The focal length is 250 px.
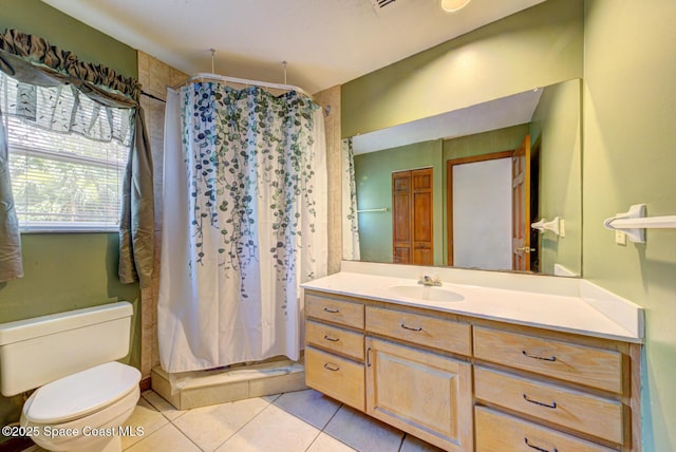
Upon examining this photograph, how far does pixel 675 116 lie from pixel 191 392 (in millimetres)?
2539

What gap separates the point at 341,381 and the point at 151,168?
6.18ft

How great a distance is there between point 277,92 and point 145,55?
0.93 m

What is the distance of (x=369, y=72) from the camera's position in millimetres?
1992

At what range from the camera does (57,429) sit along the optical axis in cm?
103

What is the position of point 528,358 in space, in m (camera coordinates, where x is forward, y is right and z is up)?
(1.02, 0.77, -0.53)

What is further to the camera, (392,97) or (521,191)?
(392,97)

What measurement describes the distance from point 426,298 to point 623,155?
1112 millimetres

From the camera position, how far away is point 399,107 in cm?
187

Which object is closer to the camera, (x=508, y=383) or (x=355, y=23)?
(x=508, y=383)

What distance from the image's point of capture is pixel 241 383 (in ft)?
5.73

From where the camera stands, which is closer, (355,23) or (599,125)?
(599,125)

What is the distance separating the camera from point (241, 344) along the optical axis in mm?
1835

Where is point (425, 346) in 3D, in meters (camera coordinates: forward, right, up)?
(1.27, 0.44, -0.61)

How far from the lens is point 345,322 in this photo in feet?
4.98

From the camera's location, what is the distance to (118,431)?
125 cm

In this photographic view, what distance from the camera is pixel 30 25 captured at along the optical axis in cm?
134

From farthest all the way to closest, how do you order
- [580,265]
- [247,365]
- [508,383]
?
1. [247,365]
2. [580,265]
3. [508,383]

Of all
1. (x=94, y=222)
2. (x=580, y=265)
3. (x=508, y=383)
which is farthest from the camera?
(x=94, y=222)

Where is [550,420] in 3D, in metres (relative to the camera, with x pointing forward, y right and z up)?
(0.97, 0.82, -0.75)

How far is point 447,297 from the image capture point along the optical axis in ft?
5.03

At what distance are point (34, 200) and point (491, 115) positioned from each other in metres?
2.61

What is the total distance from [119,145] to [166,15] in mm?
848
